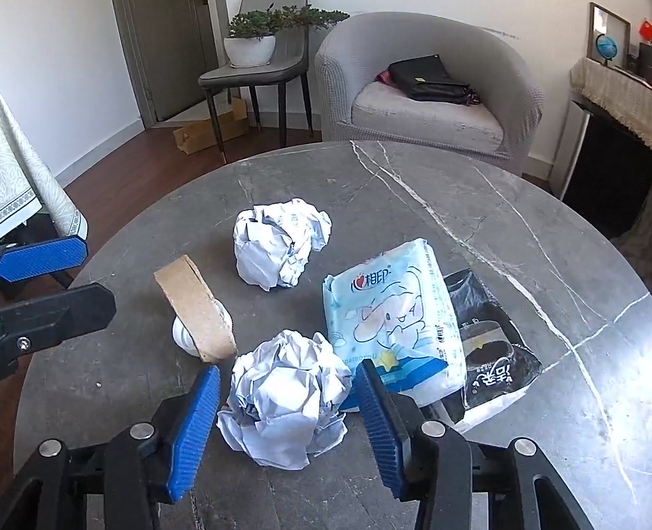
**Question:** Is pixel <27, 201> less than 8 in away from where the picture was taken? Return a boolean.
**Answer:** false

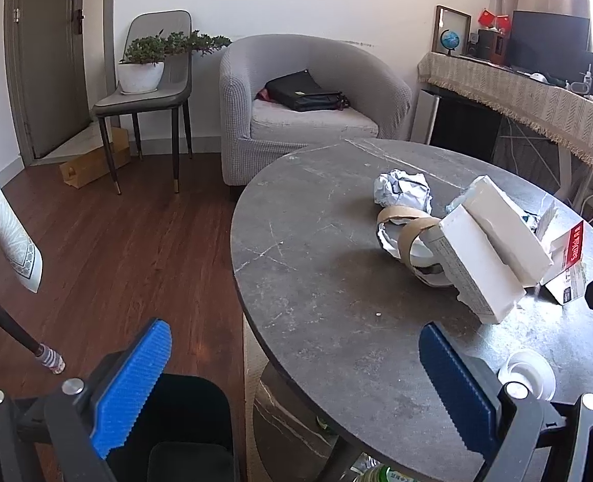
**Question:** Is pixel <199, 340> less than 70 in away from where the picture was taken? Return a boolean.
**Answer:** true

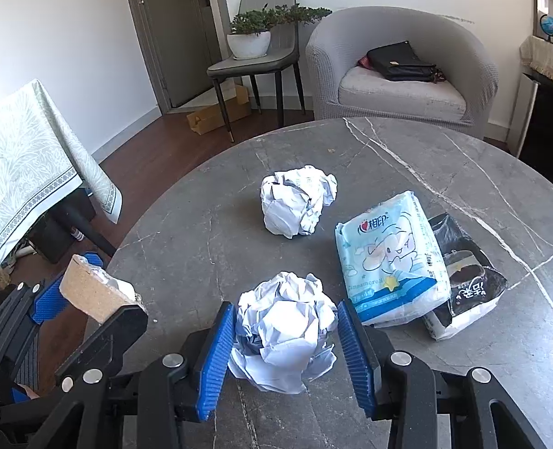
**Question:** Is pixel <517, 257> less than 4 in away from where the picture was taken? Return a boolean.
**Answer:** false

